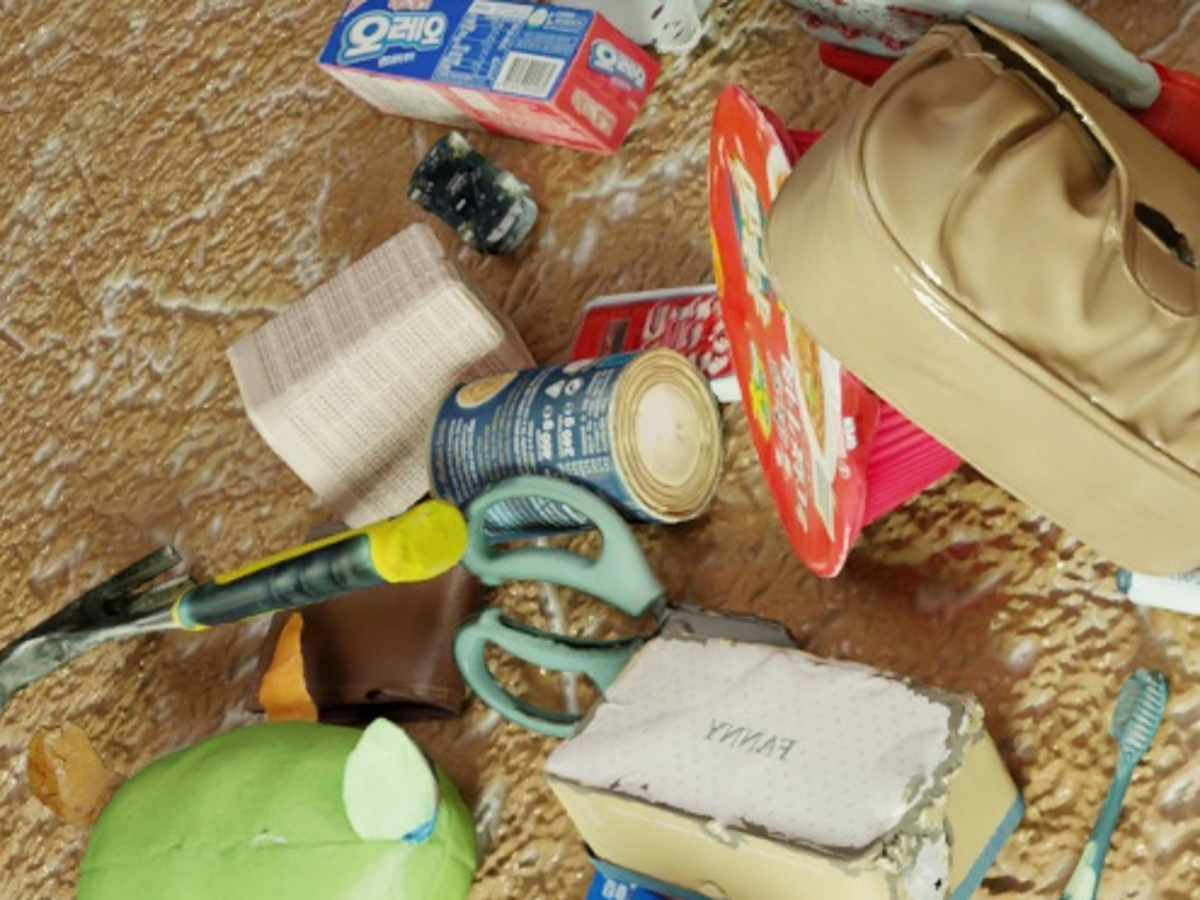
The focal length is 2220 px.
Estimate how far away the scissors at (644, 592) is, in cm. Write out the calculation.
Edges: (454, 642), (794, 642)
Physical size across the view ≈ 13.9 cm
Apparent size = 794 − 454 = 340 px
Depth = focal length × physical size / apparent size = 2220 × 13.9 / 340 = 90.8 cm
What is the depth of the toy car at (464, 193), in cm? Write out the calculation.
Edges: (423, 154), (528, 239)
Physical size across the view ≈ 6.8 cm
Apparent size = √((528 − 423)² + (239 − 154)²) = 135 px
Depth = focal length × physical size / apparent size = 2220 × 6.8 / 135 = 111.8 cm
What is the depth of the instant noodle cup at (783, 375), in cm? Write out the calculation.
Edges: (718, 100), (900, 506)
Physical size across the view ≈ 17.2 cm
Apparent size = √((900 − 718)² + (506 − 100)²) = 445 px
Depth = focal length × physical size / apparent size = 2220 × 17.2 / 445 = 85.8 cm
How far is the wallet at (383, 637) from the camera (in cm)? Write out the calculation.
Edges: (256, 697), (465, 685)
Physical size across the view ≈ 9.7 cm
Apparent size = √((465 − 256)² + (697 − 685)²) = 209 px
Depth = focal length × physical size / apparent size = 2220 × 9.7 / 209 = 103.0 cm
